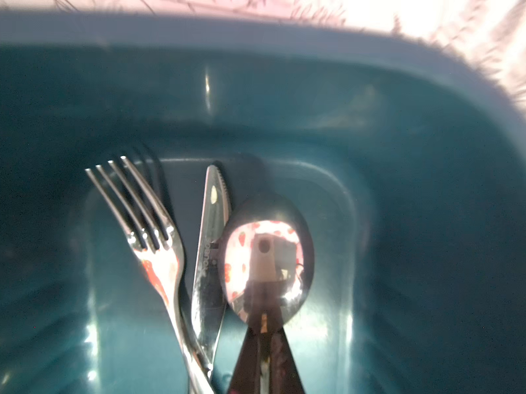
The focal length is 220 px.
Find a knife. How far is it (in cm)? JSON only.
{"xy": [207, 301], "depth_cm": 10.6}
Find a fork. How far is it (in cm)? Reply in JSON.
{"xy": [161, 259], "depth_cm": 10.3}
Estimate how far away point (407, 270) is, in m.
0.087
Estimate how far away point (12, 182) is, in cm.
7.1
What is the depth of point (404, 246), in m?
0.088
